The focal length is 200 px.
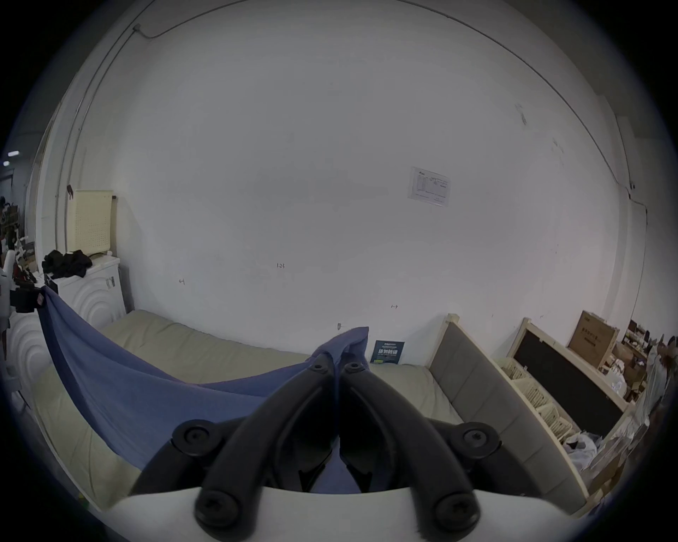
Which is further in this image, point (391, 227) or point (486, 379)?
point (391, 227)

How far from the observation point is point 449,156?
0.838m

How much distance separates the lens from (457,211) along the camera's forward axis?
35.83 inches

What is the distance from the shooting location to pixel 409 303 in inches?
40.42

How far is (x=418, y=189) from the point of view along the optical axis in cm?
88.4

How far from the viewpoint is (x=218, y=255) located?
94.2 centimetres

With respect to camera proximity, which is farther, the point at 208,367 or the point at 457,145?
the point at 457,145

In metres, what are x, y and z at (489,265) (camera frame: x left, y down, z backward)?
(-0.898, -0.035, -0.986)

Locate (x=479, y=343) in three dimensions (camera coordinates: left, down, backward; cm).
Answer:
(-97.7, 50.8, -112.4)

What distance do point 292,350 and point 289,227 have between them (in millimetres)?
686

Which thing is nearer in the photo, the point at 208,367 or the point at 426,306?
the point at 208,367

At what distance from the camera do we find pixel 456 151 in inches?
32.61

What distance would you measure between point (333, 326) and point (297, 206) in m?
0.642

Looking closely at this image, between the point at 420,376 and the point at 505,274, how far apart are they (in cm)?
83.6

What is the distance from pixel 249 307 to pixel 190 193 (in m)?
0.721

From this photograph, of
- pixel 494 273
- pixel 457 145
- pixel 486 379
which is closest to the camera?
pixel 486 379

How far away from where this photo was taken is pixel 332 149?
83.3 centimetres

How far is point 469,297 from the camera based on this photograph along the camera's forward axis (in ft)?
3.380

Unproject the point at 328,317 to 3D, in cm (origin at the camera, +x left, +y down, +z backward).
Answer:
(5.8, 24.0, -103.4)

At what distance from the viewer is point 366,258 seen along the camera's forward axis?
3.165 feet

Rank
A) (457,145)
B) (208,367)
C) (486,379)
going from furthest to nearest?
(457,145) > (208,367) > (486,379)

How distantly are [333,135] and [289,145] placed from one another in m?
0.217

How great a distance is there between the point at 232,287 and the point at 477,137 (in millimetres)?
1625
